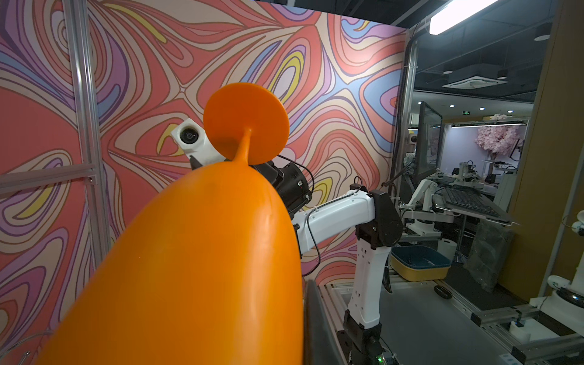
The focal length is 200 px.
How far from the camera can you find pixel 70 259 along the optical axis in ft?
1.884

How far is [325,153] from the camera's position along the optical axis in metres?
0.742

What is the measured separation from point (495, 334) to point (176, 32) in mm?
1334

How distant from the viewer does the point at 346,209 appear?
389 millimetres

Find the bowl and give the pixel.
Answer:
[189, 268]

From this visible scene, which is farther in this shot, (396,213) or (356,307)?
(356,307)

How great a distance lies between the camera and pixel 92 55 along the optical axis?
0.588 meters

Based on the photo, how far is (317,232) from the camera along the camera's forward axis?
0.367m

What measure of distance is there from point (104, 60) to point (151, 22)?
175 millimetres

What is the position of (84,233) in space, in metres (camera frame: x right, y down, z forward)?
(-0.636, 0.154, 0.615)

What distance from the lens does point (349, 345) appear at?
0.525m

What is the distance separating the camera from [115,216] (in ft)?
2.191

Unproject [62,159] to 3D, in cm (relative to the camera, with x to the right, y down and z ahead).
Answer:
(-62.3, -4.8, 54.7)

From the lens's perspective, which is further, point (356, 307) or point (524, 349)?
point (524, 349)

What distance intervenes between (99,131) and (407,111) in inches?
40.34

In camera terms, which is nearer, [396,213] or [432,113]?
[396,213]

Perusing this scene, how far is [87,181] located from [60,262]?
213mm

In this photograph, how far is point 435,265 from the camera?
0.914m
